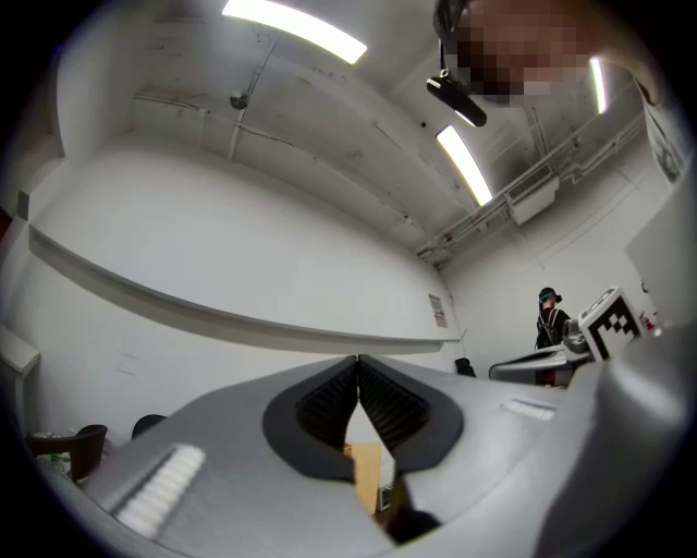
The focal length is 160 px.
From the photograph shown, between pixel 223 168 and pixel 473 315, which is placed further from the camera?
pixel 473 315

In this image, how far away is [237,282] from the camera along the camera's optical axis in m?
0.924

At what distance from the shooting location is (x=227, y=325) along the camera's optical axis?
35.23 inches

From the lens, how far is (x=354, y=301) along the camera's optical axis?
145.2cm

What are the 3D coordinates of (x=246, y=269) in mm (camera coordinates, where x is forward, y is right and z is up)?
(1000, -702, 49)

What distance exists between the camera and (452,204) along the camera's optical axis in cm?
222.1

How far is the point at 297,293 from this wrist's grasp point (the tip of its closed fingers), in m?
1.121

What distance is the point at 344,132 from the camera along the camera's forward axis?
1.441m

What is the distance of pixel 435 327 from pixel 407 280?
0.774 meters

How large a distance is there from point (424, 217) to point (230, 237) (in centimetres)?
263.3

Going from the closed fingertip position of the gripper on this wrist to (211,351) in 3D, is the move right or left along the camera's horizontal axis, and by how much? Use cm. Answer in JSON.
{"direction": "left", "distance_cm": 84.7}

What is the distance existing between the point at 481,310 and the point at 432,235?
1574mm

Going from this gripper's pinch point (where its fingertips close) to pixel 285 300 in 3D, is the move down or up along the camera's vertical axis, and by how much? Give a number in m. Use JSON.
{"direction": "down", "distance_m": 0.106}

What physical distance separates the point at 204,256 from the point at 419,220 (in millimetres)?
2809

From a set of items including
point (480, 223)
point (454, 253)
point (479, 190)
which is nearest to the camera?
point (479, 190)

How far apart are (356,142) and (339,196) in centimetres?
67.3

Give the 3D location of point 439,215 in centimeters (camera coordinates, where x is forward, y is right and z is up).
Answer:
(243.0, 146.6, 102.3)

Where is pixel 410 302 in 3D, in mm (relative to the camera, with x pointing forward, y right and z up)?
(2009, 755, -324)

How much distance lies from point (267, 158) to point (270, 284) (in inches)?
55.87

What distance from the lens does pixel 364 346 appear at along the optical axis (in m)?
1.475

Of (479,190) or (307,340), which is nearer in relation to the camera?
(307,340)

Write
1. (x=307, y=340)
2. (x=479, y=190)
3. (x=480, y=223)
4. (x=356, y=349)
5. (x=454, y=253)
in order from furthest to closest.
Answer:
1. (x=454, y=253)
2. (x=480, y=223)
3. (x=479, y=190)
4. (x=356, y=349)
5. (x=307, y=340)

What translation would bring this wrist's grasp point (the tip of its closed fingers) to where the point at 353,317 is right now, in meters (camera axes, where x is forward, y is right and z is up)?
(1.243, 0.015, -0.289)

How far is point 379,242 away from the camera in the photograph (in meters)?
2.277

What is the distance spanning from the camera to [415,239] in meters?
2.614

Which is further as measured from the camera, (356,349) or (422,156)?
(422,156)

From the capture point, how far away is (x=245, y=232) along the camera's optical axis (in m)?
1.112
